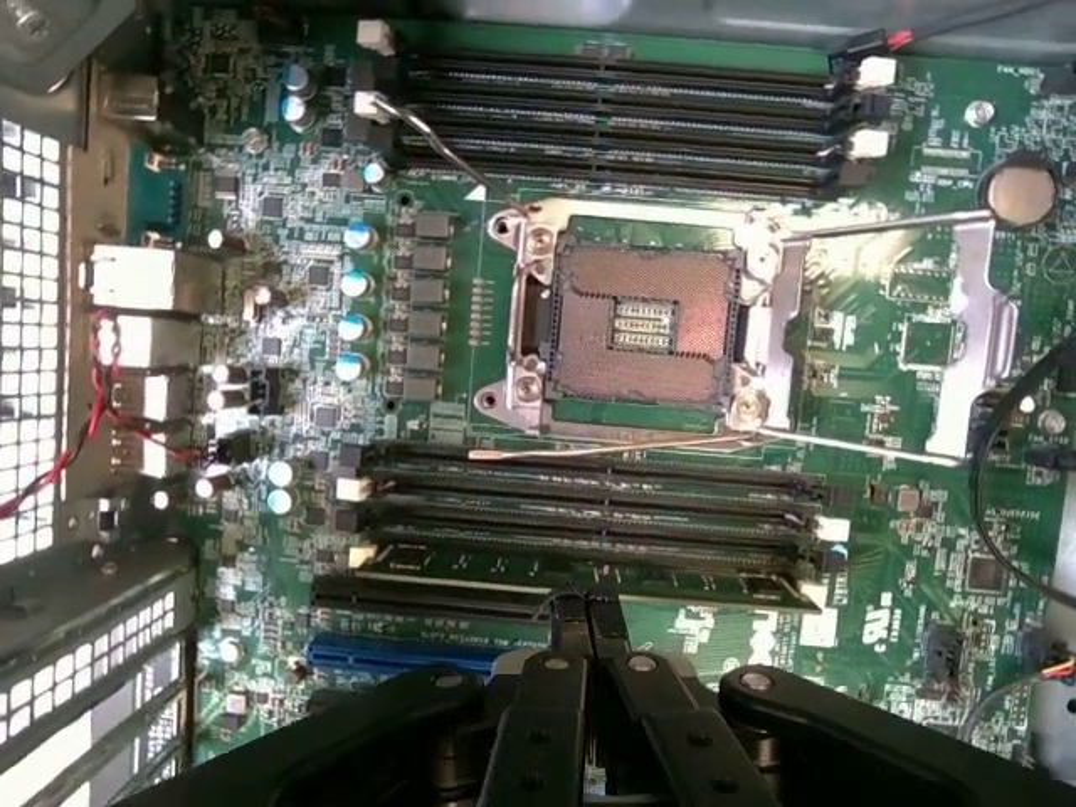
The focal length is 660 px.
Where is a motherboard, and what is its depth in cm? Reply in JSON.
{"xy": [656, 365], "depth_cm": 21.1}
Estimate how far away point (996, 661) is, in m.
0.22
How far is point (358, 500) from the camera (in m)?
0.20
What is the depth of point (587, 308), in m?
0.21
